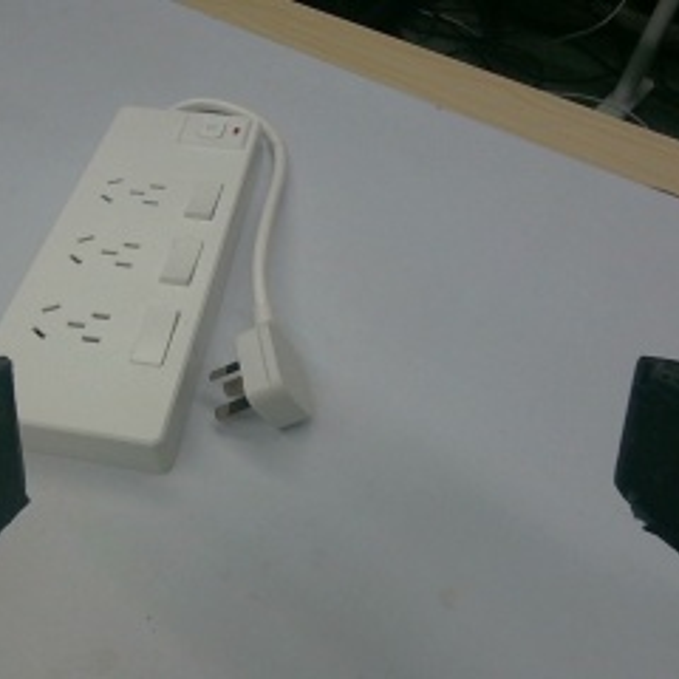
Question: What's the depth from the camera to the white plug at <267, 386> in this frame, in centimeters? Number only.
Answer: 23.5

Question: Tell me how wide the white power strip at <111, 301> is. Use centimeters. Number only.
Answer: 9.0

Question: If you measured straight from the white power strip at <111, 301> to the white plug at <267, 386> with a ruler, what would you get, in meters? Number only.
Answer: 0.086

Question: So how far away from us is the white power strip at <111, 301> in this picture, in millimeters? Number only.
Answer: 273

